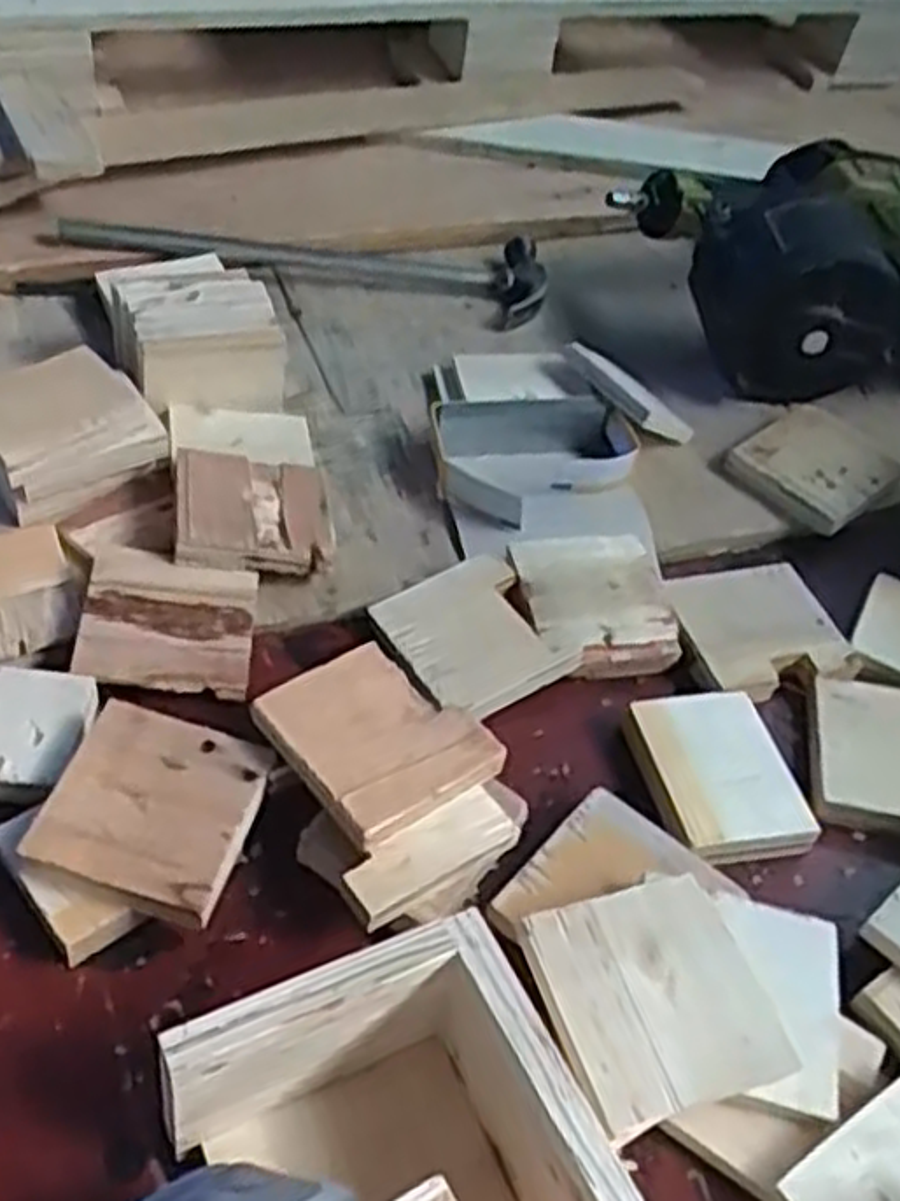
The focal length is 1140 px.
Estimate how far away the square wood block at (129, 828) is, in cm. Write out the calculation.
Edge pixels: (64, 770), (242, 849)
Physical span ~ 8.9 cm
Span in the image = sqrt((242 - 64)**2 + (849 - 770)**2) = 195 px
Depth = focal length * physical span / span in the image = 1140 * 8.9 / 195 = 52.0 cm
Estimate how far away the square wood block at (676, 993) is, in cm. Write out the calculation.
Edge pixels: (615, 891), (703, 1104)
Physical span ~ 9.6 cm
Span in the image = sqrt((703 - 615)**2 + (1104 - 891)**2) = 230 px
Depth = focal length * physical span / span in the image = 1140 * 9.6 / 230 = 47.6 cm
